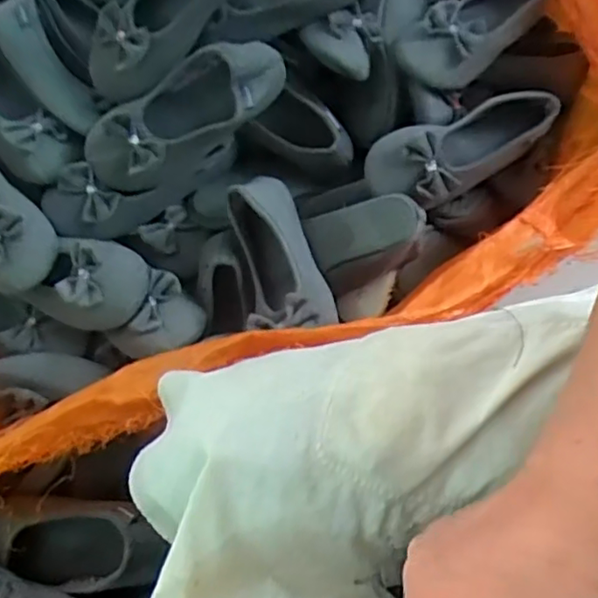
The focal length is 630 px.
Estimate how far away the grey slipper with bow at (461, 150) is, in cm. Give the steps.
Edge pixels: (365, 179), (559, 113)
Actual size ~ 23.6 cm
Size in pixels = sqrt((559 - 365)**2 + (179 - 113)**2) = 205 px
Distance = focal length * actual size / size in pixels = 630 * 23.6 / 205 = 72.5 cm
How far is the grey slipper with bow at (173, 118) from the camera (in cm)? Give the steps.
Edge pixels: (98, 179), (280, 54)
Actual size ~ 24.9 cm
Size in pixels = sqrt((280 - 98)**2 + (179 - 54)**2) = 221 px
Distance = focal length * actual size / size in pixels = 630 * 24.9 / 221 = 71.0 cm
